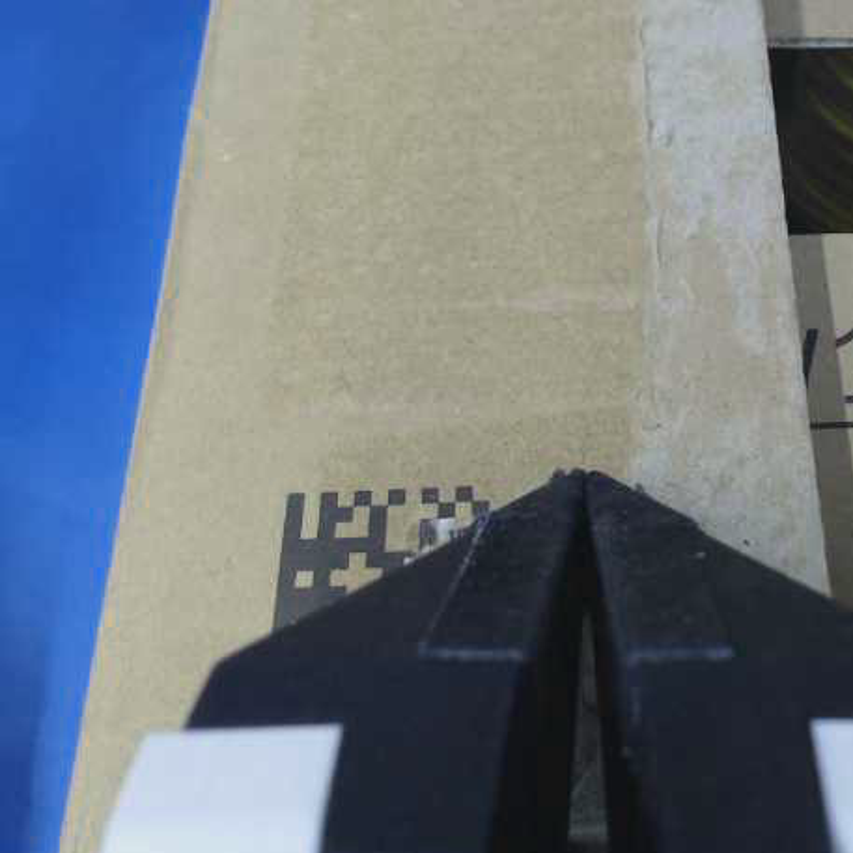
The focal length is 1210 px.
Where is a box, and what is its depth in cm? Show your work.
Location: (478, 247)
Edge pixels: (137, 429), (807, 429)
Apparent size = 807 - 137 = 670 px
Actual size ~ 9.8 cm
Distance = focal length * actual size / apparent size = 1210 * 9.8 / 670 = 17.7 cm
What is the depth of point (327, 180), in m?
0.20
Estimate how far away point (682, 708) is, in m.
0.09
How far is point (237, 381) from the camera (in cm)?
18.1
